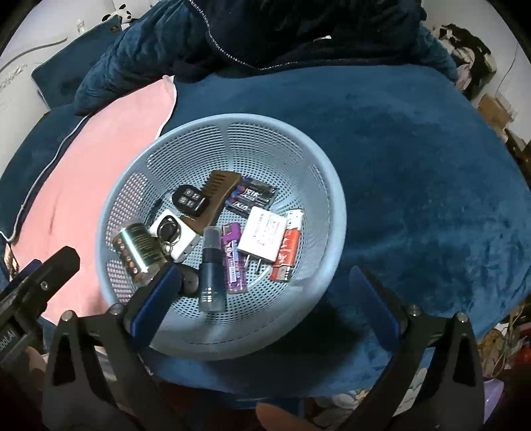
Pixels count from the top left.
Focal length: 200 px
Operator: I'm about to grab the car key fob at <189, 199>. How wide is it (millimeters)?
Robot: 36 mm
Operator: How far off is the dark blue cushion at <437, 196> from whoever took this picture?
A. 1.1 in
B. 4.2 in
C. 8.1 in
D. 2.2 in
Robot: C
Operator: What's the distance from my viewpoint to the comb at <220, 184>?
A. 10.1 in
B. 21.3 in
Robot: A
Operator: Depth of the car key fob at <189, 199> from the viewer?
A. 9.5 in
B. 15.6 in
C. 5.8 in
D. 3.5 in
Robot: A
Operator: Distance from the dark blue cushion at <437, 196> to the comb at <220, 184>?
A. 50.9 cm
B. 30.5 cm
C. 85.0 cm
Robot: B
